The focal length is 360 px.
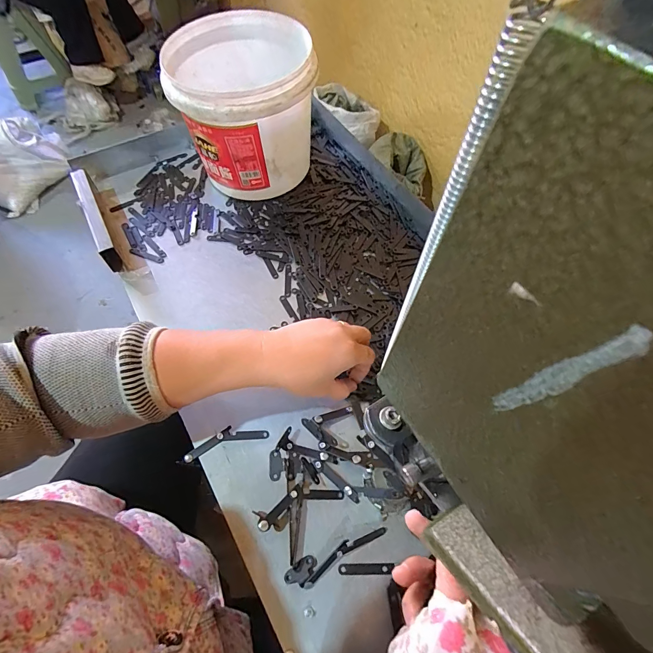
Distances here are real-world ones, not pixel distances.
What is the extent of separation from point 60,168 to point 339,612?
6.747 ft

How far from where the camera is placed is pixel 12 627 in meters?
0.16

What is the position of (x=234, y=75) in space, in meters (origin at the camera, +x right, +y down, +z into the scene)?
(-0.135, -0.359, 0.523)

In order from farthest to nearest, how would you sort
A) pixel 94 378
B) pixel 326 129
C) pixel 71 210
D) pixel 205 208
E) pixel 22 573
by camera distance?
pixel 71 210 > pixel 326 129 > pixel 205 208 > pixel 94 378 > pixel 22 573

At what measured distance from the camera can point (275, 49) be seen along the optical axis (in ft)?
1.66

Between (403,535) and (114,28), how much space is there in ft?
8.53

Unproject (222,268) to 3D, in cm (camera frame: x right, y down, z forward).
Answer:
(-14.0, -7.5, 47.3)

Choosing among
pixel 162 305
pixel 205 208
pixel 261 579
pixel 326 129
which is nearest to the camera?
pixel 261 579

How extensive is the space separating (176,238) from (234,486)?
342 millimetres

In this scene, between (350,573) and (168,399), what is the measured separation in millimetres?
222

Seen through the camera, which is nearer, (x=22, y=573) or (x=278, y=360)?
(x=22, y=573)

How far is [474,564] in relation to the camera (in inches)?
6.12

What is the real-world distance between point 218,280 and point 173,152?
0.889 ft

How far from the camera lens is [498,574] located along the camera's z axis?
0.486 ft

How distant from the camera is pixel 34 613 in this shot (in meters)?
0.17

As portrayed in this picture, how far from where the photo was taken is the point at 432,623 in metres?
0.21

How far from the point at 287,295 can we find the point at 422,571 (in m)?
0.32

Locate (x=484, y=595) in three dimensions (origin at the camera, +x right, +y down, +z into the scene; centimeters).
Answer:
(6.4, 11.1, 14.3)

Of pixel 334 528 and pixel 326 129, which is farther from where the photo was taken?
pixel 326 129

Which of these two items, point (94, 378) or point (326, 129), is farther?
point (326, 129)

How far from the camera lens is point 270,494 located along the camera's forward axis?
13.11 inches

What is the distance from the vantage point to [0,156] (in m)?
1.49

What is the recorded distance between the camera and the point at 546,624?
125 mm
